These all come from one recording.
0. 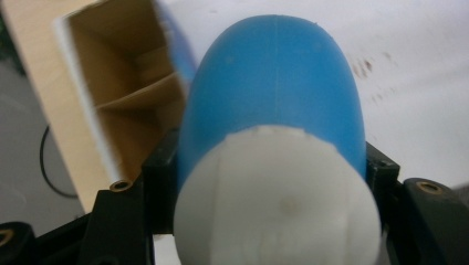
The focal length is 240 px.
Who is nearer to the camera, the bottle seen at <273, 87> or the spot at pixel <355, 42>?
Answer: the bottle seen at <273, 87>
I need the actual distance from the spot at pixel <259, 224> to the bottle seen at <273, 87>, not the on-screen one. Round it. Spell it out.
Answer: four centimetres
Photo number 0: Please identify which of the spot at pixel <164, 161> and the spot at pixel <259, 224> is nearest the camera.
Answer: the spot at pixel <259, 224>
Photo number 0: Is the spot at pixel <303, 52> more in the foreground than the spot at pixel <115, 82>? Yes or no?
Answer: yes
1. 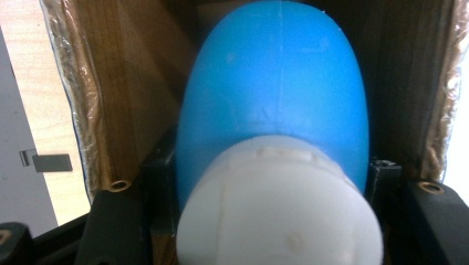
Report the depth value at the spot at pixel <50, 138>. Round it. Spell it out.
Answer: twenty-seven centimetres
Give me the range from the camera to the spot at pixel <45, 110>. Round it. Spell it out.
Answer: twenty-six centimetres
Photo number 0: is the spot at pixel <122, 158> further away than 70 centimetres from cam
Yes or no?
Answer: no
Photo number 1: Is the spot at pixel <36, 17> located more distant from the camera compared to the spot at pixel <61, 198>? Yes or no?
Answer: no
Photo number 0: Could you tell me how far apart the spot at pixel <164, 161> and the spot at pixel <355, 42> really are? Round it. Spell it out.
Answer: forty-one centimetres
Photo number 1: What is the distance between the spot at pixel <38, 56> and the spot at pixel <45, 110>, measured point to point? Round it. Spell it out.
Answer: six centimetres
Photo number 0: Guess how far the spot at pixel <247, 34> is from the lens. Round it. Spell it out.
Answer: eight centimetres
